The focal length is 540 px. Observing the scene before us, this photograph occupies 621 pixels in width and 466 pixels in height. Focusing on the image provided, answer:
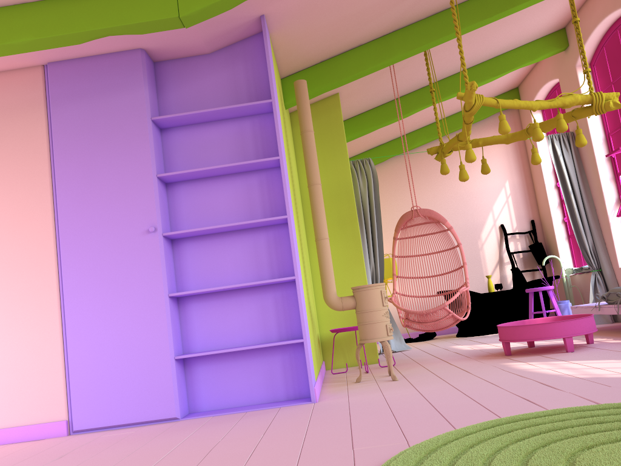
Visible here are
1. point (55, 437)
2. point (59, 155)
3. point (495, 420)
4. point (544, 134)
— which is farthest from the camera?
point (544, 134)

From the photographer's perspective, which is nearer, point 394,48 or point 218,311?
point 218,311

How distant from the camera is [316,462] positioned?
233cm

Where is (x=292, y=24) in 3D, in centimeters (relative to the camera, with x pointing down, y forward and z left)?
(-186, 466, 16)

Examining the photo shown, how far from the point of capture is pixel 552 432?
2.09 meters

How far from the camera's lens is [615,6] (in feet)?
20.7

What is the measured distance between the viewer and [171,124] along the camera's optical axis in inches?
174

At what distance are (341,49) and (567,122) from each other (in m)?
2.33

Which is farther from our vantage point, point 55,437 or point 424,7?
point 424,7

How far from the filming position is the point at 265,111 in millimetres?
4440

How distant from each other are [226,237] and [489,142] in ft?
10.3

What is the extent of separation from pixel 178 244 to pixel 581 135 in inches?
149

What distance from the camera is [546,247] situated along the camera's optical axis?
367 inches

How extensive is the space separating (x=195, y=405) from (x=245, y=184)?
70.6 inches

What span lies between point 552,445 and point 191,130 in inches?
141

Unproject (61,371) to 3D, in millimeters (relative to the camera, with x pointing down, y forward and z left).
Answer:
(992, 4048, 1874)

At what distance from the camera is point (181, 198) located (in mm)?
4420

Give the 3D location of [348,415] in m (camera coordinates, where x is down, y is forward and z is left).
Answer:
(1.07, 3.27, -0.23)

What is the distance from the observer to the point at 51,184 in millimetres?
4254

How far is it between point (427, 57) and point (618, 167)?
3.12 meters

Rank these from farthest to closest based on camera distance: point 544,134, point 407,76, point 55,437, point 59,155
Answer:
point 544,134 > point 407,76 > point 59,155 > point 55,437

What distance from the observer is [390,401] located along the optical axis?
3554mm

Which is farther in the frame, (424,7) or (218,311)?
(424,7)
